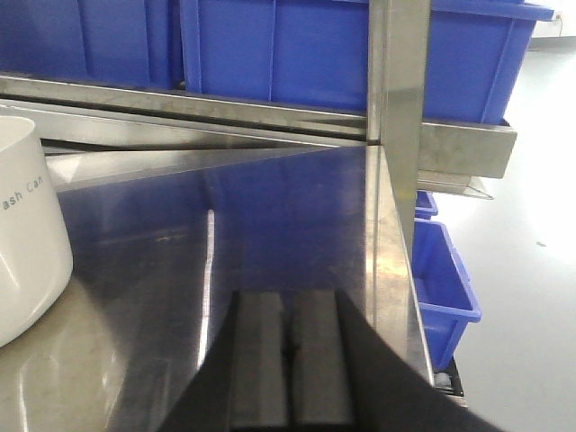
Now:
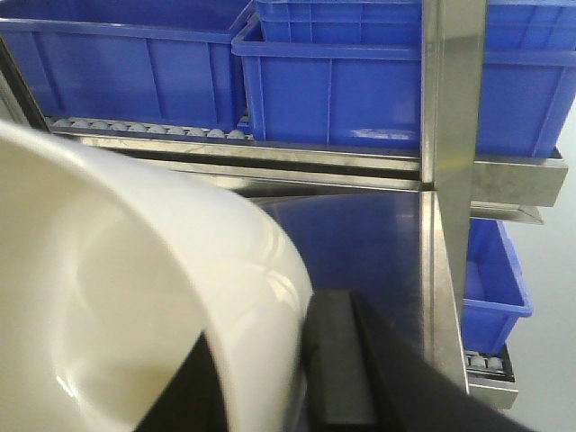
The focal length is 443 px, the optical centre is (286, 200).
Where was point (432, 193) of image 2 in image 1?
[379, 147]
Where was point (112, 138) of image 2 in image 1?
[24, 80]
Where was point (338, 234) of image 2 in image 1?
[274, 178]
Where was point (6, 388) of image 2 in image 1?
out of view
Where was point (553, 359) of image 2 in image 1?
[501, 383]
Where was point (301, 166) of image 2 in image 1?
[240, 123]
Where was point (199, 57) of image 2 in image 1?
[133, 1]
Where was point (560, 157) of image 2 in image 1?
[508, 125]
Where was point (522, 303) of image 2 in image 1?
[470, 308]
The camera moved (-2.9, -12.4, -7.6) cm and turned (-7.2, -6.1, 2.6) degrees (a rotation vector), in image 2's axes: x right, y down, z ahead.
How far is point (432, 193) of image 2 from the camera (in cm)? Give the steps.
Match in image 1: (379, 147)
Lens distortion: small
Without the rotation = (379, 147) rotated by (7.2, 6.1, -2.6) degrees = (429, 81)
Parallax in y = 81 - 193 = -112 px
Pixels from centre = 81 - 200 = -119 px
Depth = (focal length × move down - pixels from centre × move ahead) / parallax = (443 × (-12.4) - (-119) × (-7.6)) / (-112) = (-5493.2 - 904.4) / (-112) = -6397.6 / (-112) = 57.1 cm
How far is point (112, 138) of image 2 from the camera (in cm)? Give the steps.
Match in image 1: (24, 80)
Lens distortion: small
Without the rotation = (24, 80) rotated by (7.2, 6.1, -2.6) degrees = (69, 38)
Parallax in y = 38 - 138 = -100 px
Pixels from centre = 38 - 200 = -162 px
Depth = (focal length × move down - pixels from centre × move ahead) / parallax = (443 × (-12.4) - (-162) × (-7.6)) / (-100) = (-5493.2 - 1231.2) / (-100) = -6724.4 / (-100) = 67.2 cm
